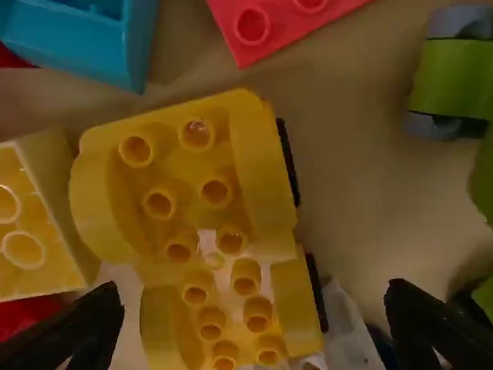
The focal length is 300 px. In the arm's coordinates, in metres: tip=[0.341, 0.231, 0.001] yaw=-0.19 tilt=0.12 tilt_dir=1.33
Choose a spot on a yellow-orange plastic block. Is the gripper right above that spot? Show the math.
Yellow-orange plastic block: pixel (45, 257)
Where the gripper would land: (254, 296)
Gap right in the picture ≈ -0.067 m
Gap up in the picture ≈ 0.013 m
Picture right, in the arm's axes = (cos(yaw), sin(yaw)) = (cos(-0.19), sin(-0.19)) = (0.982, -0.189)
Picture up, in the arm's axes = (-sin(yaw), cos(yaw)) = (0.189, 0.982)
Move = gap right × picture right + gap up × picture up = -0.067 × (0.982, -0.189) + 0.013 × (0.189, 0.982) = (-0.063, 0.025) m
Target = tip + move = (0.341, 0.231) + (-0.063, 0.025) = (0.278, 0.256) m
Distance to move = √((-0.063)² + 0.025²) = 0.068 m
Lined up (within 0.02 m)? 0.068 ≥ 0.02, so no
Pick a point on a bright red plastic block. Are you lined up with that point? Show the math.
Bright red plastic block: pixel (257, 27)
Where the gripper would land: (254, 296)
Gap right in the picture ≈ 0.001 m
Gap up in the picture ≈ 0.079 m
Picture right, in the arm's axes = (cos(yaw), sin(yaw)) = (cos(-0.19), sin(-0.19)) = (0.982, -0.189)
Picture up, in the arm's axes = (-sin(yaw), cos(yaw)) = (0.189, 0.982)
Move = gap right × picture right + gap up × picture up = 0.001 × (0.982, -0.189) + 0.079 × (0.189, 0.982) = (0.016, 0.077) m
Target = tip + move = (0.341, 0.231) + (0.016, 0.077) = (0.357, 0.308) m
Distance to move = √(0.016² + 0.077²) = 0.079 m
Lined up (within 0.02 m)? 0.079 ≥ 0.02, so no
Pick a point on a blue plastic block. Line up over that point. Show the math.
Blue plastic block: pixel (93, 38)
Where the gripper would land: (254, 296)
Gap right in the picture ≈ -0.038 m
Gap up in the picture ≈ 0.074 m
Picture right, in the arm's axes = (cos(yaw), sin(yaw)) = (cos(-0.19), sin(-0.19)) = (0.982, -0.189)
Picture up, in the arm's axes = (-sin(yaw), cos(yaw)) = (0.189, 0.982)
Move = gap right × picture right + gap up × picture up = -0.038 × (0.982, -0.189) + 0.074 × (0.189, 0.982) = (-0.023, 0.080) m
Target = tip + move = (0.341, 0.231) + (-0.023, 0.080) = (0.318, 0.311) m
Distance to move = √((-0.023)² + 0.080²) = 0.083 m
Lined up already (within 0.02 m)? 0.083 ≥ 0.02, so no
